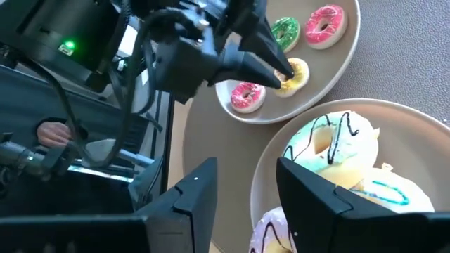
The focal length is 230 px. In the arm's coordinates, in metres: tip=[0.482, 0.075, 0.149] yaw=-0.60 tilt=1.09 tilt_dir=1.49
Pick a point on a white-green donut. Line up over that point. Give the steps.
White-green donut: pixel (330, 148)
Going straight down, the gripper lands at: (354, 208)
Error right in the image ≈ 0.010 m (measured in the arm's xy plane; from this camera angle, the point appears left of the landing spot)
Error up in the image ≈ 0.036 m
Image right, in the arm's axes = (cos(yaw), sin(yaw)) = (cos(-0.60), sin(-0.60)) = (0.825, -0.565)
Image up, in the arm's axes = (-sin(yaw), cos(yaw)) = (0.565, 0.825)
Move = error right × image right + error up × image up = 0.010 × (0.825, -0.565) + 0.036 × (0.565, 0.825) = (0.029, 0.024) m
New position = tip + move = (0.482, 0.075) + (0.029, 0.024) = (0.511, 0.099) m
Length of the move = √(0.029² + 0.024²) = 0.038 m
Lined up already (within 0.02 m)? 0.038 ≥ 0.02, so no
